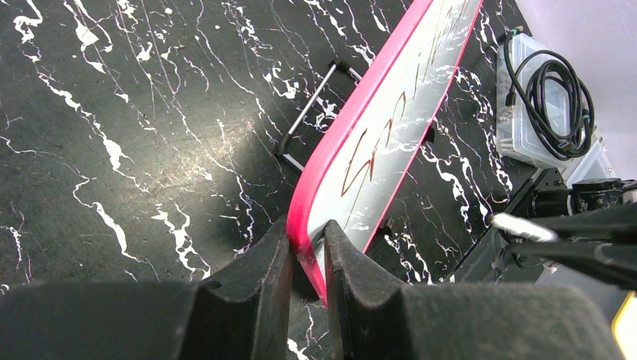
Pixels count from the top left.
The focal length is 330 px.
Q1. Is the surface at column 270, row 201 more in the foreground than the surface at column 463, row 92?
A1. Yes

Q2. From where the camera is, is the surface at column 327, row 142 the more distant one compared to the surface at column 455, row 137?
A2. No

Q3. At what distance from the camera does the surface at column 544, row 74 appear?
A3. 52.3 centimetres

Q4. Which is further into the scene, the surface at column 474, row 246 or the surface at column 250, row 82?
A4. The surface at column 474, row 246

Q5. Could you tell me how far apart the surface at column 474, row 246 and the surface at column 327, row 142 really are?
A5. 45.2 centimetres

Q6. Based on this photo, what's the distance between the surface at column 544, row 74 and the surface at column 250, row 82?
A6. 46.8 centimetres

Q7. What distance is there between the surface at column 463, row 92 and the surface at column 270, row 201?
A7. 36.3 centimetres

